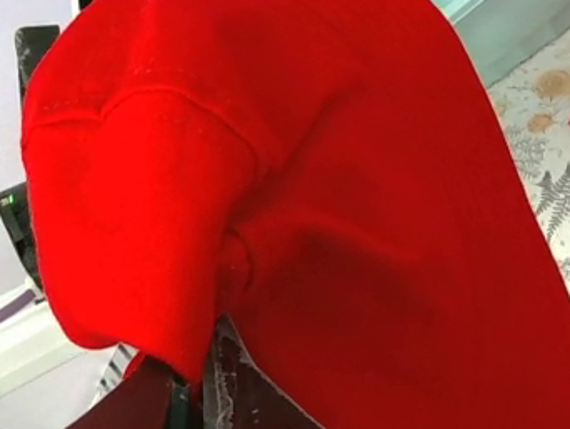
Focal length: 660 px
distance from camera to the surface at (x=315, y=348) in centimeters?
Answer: About 15.5 cm.
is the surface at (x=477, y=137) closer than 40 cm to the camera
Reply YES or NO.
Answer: YES.
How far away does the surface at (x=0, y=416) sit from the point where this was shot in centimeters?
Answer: About 85.6 cm.
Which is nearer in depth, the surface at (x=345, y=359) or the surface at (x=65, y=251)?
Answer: The surface at (x=65, y=251).
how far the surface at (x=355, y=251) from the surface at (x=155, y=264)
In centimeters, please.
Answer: About 5.6 cm.
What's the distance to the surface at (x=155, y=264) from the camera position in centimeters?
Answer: About 12.1 cm.
